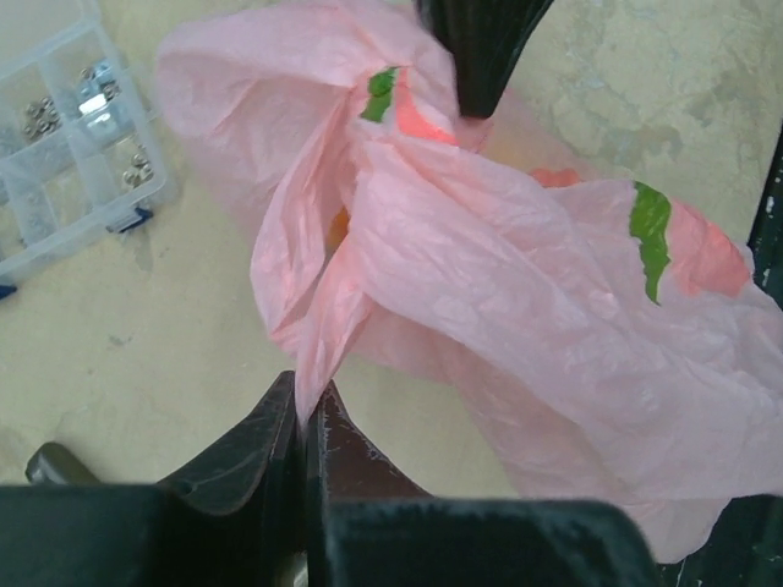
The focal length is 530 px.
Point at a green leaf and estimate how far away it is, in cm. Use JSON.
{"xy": [650, 213], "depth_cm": 15.6}
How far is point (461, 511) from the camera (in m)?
0.03
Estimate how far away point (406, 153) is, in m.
0.12
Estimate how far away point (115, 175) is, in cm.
38.0
